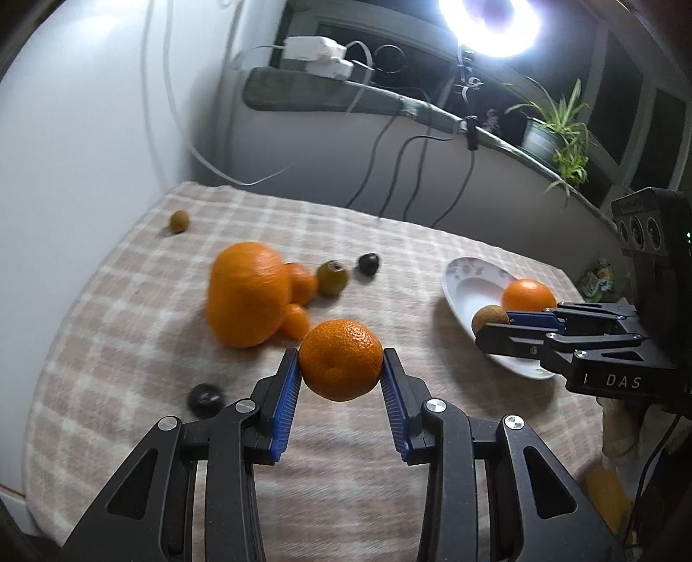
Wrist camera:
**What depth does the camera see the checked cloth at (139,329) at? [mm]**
164 mm

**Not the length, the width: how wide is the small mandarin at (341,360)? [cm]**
3.5 cm

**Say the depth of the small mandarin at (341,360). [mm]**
102 mm

